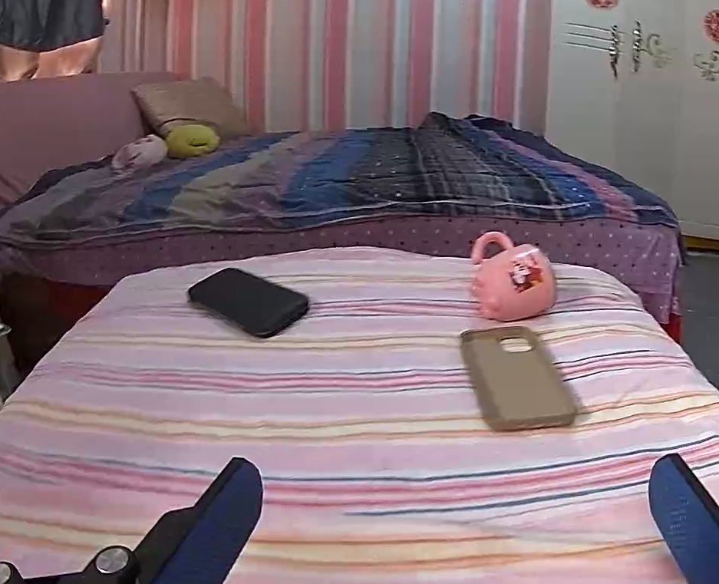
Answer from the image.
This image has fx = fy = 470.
pixel (178, 368) camera depth: 1.5ft
pixel (168, 183) range from camera: 4.3ft
pixel (704, 317)/pixel (610, 8) farther from lens: Pixel (610, 8)
camera range to pixel (547, 536): 0.8ft
